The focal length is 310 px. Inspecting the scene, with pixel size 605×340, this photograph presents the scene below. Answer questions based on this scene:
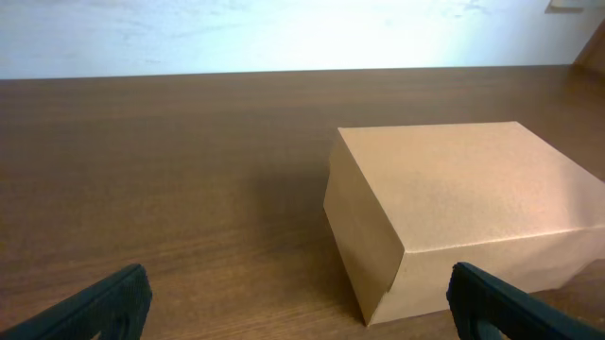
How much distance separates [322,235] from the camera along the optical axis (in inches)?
12.06

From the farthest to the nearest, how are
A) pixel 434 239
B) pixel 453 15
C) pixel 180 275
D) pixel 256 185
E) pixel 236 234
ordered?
pixel 453 15 > pixel 256 185 > pixel 236 234 > pixel 180 275 > pixel 434 239

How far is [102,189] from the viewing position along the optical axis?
32.7cm

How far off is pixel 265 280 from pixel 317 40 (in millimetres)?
495

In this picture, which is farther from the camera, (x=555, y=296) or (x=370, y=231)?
(x=555, y=296)

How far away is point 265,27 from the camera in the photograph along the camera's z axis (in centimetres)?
56.3

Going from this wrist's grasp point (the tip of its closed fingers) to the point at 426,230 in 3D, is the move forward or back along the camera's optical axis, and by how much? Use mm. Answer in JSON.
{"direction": "forward", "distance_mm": 92}

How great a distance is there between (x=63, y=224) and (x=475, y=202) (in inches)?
14.01

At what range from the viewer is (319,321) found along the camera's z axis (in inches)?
9.47

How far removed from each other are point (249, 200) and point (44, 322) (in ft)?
0.90

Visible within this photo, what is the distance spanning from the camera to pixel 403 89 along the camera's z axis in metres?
0.60

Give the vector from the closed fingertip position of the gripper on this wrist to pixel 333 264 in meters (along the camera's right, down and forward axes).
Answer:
(0.029, 0.053, 0.187)

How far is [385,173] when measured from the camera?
8.98 inches

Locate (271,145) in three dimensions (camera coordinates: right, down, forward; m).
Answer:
(-0.042, -0.034, 0.416)

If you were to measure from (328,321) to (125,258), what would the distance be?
18.3 centimetres

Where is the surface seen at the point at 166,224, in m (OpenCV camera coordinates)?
(-0.134, 0.052, 0.300)

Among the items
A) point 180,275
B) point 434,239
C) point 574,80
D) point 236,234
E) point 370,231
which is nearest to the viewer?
point 434,239

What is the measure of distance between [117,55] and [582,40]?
1.11m

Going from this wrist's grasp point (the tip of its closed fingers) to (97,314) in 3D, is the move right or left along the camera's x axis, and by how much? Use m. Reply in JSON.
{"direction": "left", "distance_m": 0.047}

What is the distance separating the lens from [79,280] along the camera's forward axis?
24.7cm

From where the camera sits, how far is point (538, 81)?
717mm

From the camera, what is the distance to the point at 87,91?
1.603ft

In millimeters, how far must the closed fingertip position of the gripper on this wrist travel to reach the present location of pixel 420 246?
109

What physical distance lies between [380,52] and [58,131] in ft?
1.95

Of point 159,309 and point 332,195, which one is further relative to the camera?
point 332,195

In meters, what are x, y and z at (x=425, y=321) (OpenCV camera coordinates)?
(0.100, 0.123, 0.249)

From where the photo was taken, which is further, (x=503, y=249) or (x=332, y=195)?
(x=332, y=195)
